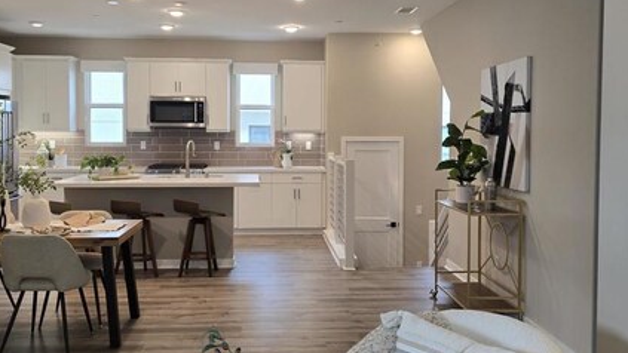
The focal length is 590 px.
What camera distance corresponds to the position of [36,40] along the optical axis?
316 inches

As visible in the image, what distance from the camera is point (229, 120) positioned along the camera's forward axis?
26.9 feet

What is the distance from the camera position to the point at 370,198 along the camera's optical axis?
775cm

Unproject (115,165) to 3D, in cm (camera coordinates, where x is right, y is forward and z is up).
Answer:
(-201, 596, 11)

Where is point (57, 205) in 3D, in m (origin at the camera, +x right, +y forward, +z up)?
(-2.30, 5.28, -0.26)

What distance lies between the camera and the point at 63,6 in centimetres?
594

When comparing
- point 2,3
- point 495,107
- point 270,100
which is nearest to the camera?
point 495,107

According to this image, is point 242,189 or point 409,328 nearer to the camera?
point 409,328

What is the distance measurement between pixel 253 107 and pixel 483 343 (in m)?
6.58

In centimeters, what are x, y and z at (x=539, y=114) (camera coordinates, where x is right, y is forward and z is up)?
(150, 398, 41)

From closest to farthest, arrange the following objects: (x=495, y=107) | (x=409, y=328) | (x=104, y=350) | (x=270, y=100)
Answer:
(x=409, y=328) → (x=104, y=350) → (x=495, y=107) → (x=270, y=100)

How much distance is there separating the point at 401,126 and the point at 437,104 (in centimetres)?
55

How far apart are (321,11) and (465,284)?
10.0 ft

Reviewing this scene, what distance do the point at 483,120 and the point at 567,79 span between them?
1.28m

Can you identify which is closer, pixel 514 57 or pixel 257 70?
pixel 514 57

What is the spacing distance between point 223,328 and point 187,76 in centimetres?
464

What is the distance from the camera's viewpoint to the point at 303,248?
23.5 feet

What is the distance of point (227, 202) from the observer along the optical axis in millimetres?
5994

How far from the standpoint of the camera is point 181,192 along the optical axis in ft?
19.6

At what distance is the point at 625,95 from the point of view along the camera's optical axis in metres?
2.34

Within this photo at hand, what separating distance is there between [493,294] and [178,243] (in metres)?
3.04

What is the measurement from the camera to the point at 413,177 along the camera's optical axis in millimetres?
7663

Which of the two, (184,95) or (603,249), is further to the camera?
(184,95)
